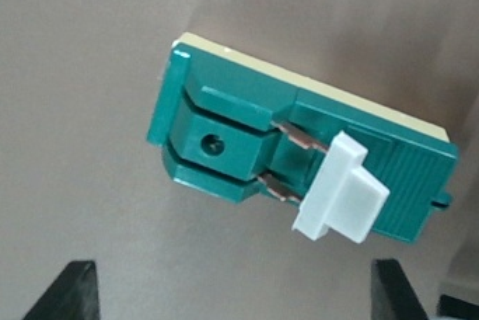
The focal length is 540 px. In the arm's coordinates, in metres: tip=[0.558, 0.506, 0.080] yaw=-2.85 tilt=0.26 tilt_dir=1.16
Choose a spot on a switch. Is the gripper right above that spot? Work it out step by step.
Switch: pixel (287, 156)
Where the gripper would land: (262, 196)
Offset right in the picture ≈ 0.010 m
Offset up in the picture ≈ 0.018 m
Picture right, in the arm's axes = (cos(yaw), sin(yaw)) = (cos(-2.85), sin(-2.85)) = (-0.958, -0.287)
Picture up, in the arm's axes = (-sin(yaw), cos(yaw)) = (0.287, -0.958)
Move = offset right × picture right + offset up × picture up = 0.010 × (-0.958, -0.287) + 0.018 × (0.287, -0.958) = (-0.004, -0.020) m
Goal = tip + move = (0.558, 0.506) + (-0.004, -0.020) = (0.554, 0.486) m
Length of the move = √((-0.004)² + (-0.020)²) = 0.02040 m
Lined up (within 0.02 m)? 0.02040 ≥ 0.02, so no
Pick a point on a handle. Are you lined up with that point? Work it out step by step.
Handle: pixel (341, 191)
Where the gripper would land: (262, 196)
Offset right in the picture ≈ 0.031 m
Offset up in the picture ≈ 0.016 m
Picture right, in the arm's axes = (cos(yaw), sin(yaw)) = (cos(-2.85), sin(-2.85)) = (-0.958, -0.287)
Picture up, in the arm's axes = (-sin(yaw), cos(yaw)) = (0.287, -0.958)
Move = offset right × picture right + offset up × picture up = 0.031 × (-0.958, -0.287) + 0.016 × (0.287, -0.958) = (-0.025, -0.024) m
Goal = tip + move = (0.558, 0.506) + (-0.025, -0.024) = (0.533, 0.482) m
Length of the move = √((-0.025)² + (-0.024)²) = 0.035 m
Lined up (within 0.02 m)? 0.035 ≥ 0.02, so no
